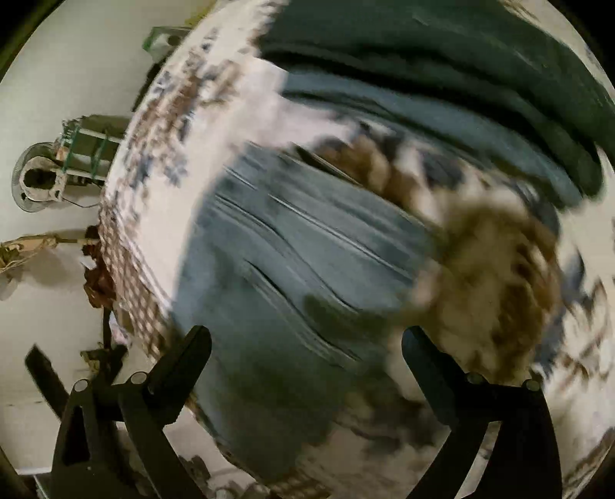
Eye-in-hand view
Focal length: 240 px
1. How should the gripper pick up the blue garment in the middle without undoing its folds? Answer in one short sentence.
Grip several layers together at a folded edge and lift it slowly, keeping it level.
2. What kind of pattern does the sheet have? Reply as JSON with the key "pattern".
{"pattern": "floral"}
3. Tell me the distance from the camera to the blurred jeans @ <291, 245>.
approximately 24.2 cm
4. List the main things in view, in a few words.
Folded clothes, patterned bedding, a fan, black gripper fingers
